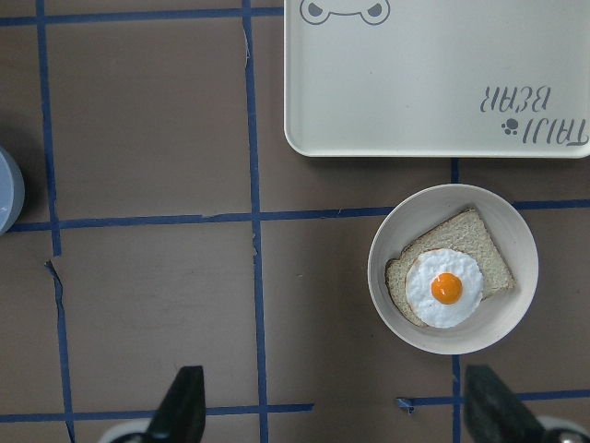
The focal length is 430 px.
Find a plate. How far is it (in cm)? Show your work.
Location: (437, 203)
Endpoints: (368, 269), (537, 269)
Size in the image = 537 − 368 = 169 px
Actual size ≈ 19.7 cm
Distance = focal length × actual size ÷ size in the image = 430 × 19.7 ÷ 169 = 50.1 cm
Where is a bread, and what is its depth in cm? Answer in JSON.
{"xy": [464, 233], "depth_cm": 49.6}
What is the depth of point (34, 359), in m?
0.517
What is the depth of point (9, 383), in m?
0.518
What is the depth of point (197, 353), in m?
0.519
